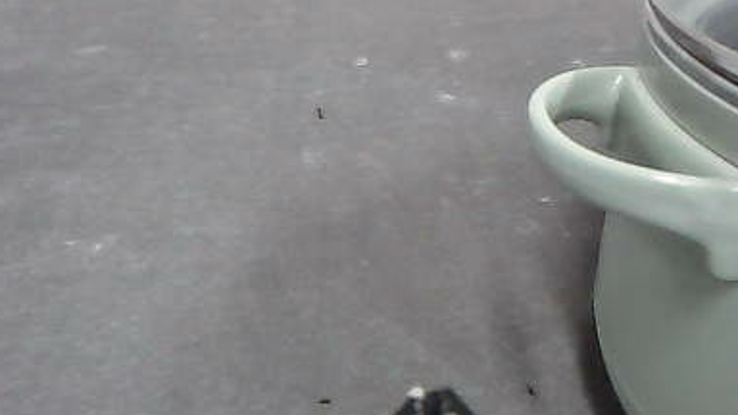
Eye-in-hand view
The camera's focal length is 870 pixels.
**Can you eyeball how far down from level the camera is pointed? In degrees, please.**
31°.

